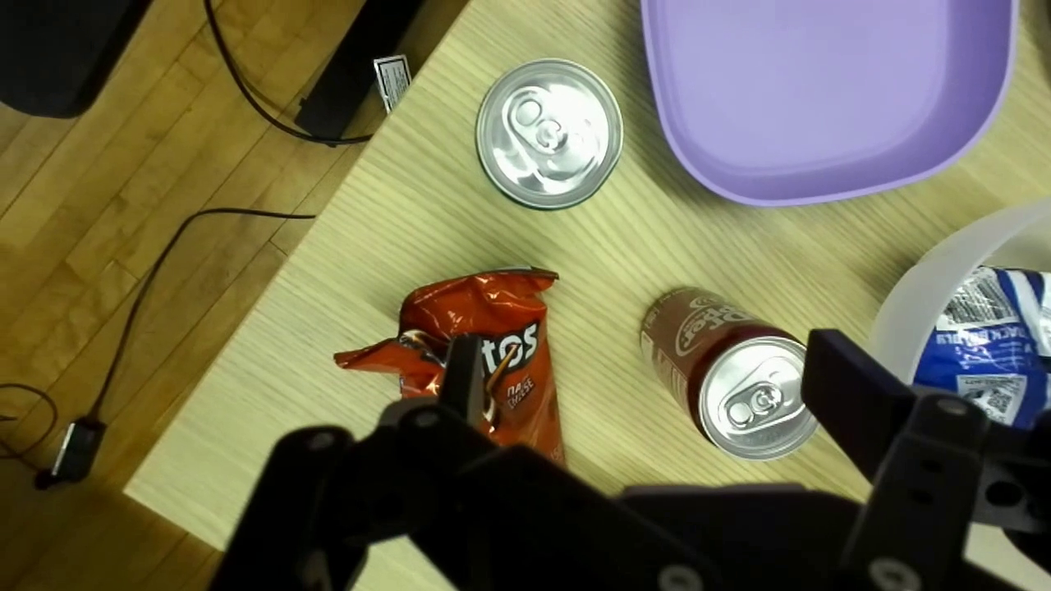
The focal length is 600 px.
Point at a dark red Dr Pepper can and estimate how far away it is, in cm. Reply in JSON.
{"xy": [694, 336], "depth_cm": 26.7}
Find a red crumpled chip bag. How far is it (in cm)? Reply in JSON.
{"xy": [525, 402], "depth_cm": 30.8}
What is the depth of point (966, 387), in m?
0.33
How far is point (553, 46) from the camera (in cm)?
31.5
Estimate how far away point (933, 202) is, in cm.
34.1
